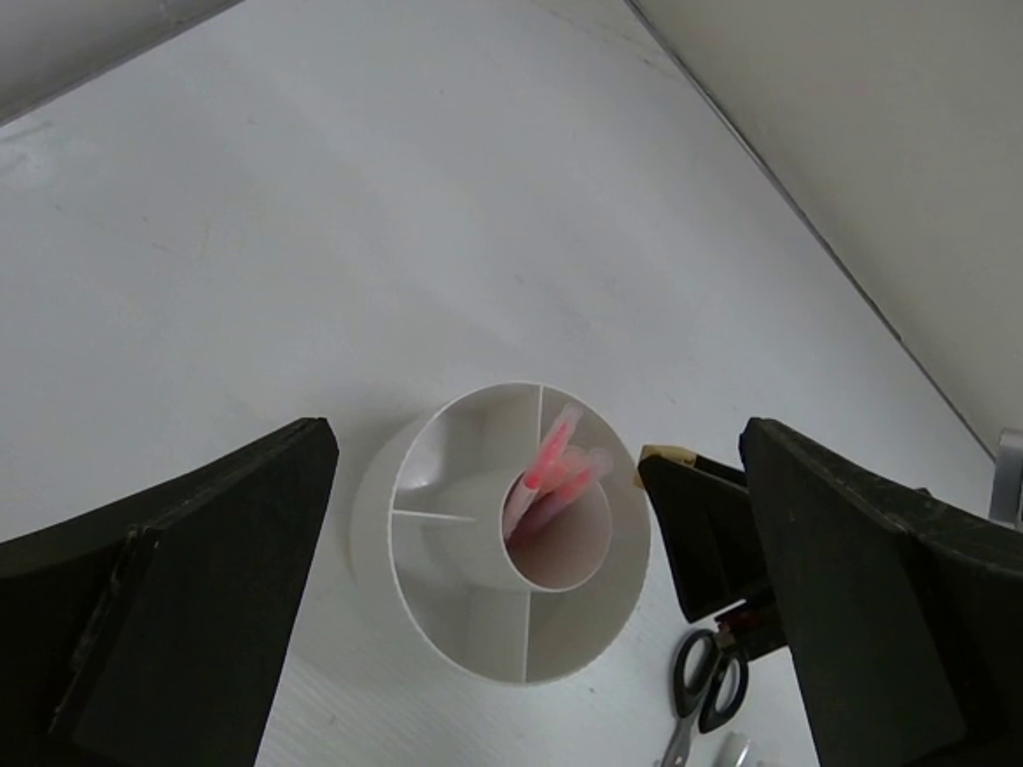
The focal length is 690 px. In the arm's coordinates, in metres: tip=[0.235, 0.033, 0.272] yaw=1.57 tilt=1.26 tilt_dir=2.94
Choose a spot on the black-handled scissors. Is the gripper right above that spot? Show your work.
Black-handled scissors: pixel (702, 706)
Spot straight below the gripper: (297, 519)
Offset right in the image ~ 0.283 m
Offset up in the image ~ -0.119 m
Image right, in the arm's axes = (cos(yaw), sin(yaw)) = (cos(1.57), sin(1.57)) = (0.001, 1.000)
Image up, in the arm's axes = (-sin(yaw), cos(yaw)) = (-1.000, 0.001)
Move = offset right * image right + offset up * image up = 0.283 * (0.001, 1.000) + (-0.119) * (-1.000, 0.001) = (0.119, 0.283) m
Goal = tip + move = (0.235, 0.033) + (0.119, 0.283) = (0.354, 0.316) m
Length of the move = sqrt(0.119**2 + 0.283**2) = 0.307 m
Lined up (within 0.02 m)? 0.307 >= 0.02, so no
